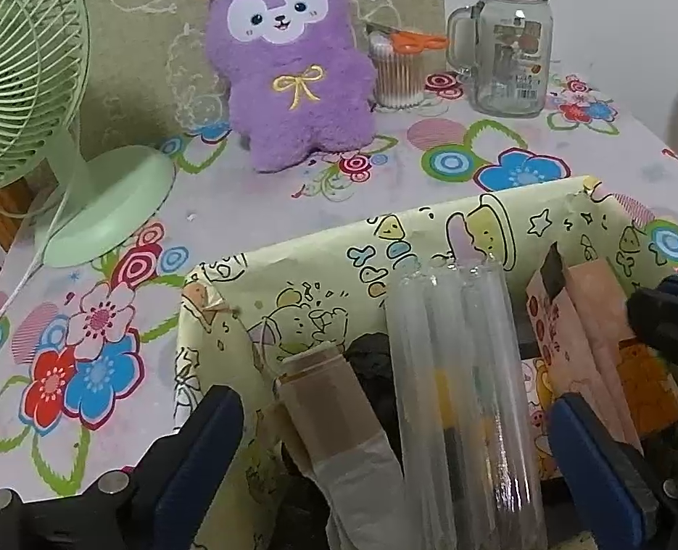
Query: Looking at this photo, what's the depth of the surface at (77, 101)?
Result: 27.2 centimeters
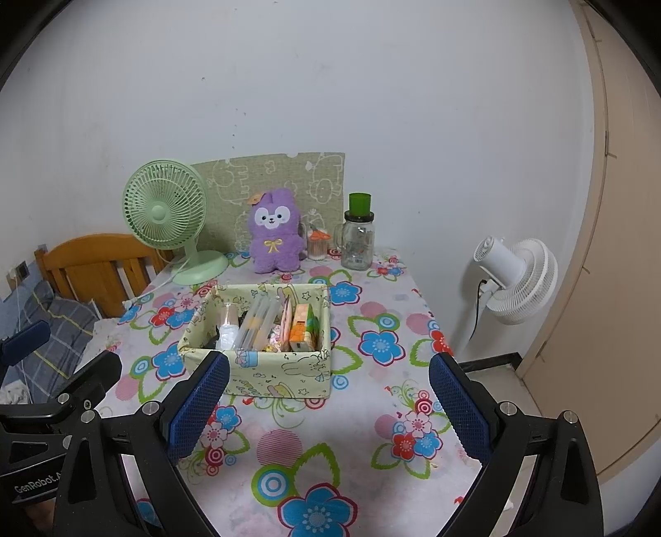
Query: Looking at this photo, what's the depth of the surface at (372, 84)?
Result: 50.7 centimeters
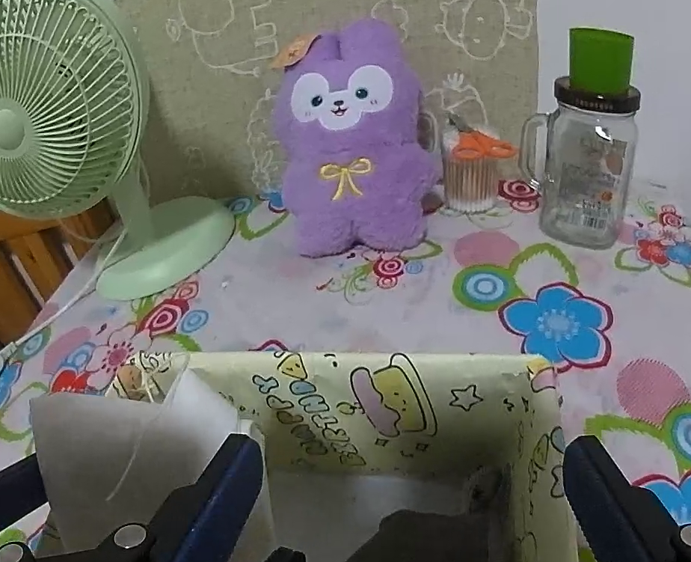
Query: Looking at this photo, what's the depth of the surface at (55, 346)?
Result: 39.4 centimeters
